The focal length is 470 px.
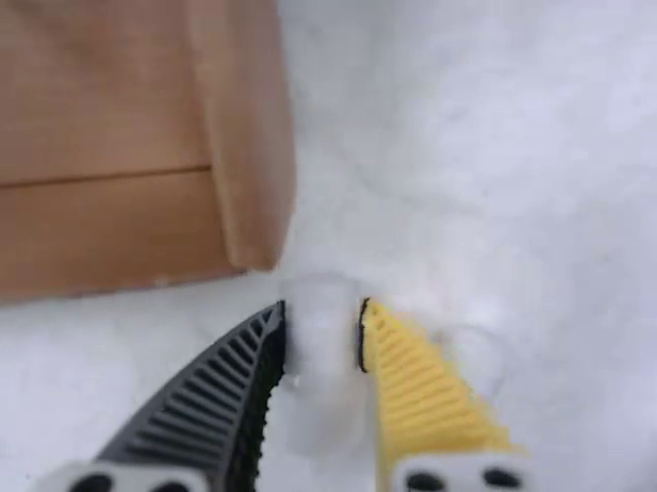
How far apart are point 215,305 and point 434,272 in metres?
0.06

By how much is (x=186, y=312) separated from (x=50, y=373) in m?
0.04

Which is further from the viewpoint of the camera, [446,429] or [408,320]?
[408,320]

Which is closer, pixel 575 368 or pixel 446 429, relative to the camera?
pixel 446 429

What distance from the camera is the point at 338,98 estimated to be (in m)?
0.10

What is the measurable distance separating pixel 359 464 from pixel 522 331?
2.54 inches

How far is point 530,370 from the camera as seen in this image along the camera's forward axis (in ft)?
0.43

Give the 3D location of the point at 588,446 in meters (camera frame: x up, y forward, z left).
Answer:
(-0.063, 0.144, -0.084)

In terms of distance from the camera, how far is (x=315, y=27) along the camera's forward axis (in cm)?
9.3

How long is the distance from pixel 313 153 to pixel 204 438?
62 millimetres

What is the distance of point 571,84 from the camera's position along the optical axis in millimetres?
99

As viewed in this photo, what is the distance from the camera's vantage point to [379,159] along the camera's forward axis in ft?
0.34

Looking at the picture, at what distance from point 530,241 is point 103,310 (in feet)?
0.36

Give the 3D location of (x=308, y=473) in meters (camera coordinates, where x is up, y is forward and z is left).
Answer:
(-0.072, 0.146, 0.003)

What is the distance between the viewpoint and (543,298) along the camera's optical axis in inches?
4.78

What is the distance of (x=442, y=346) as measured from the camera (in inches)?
4.98

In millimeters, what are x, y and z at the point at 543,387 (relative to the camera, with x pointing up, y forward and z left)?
(-42, 134, -64)

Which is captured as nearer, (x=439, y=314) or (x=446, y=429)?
(x=446, y=429)

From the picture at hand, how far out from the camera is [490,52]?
3.78 inches

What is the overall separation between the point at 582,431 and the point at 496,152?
0.10 m

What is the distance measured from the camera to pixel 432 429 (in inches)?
3.50
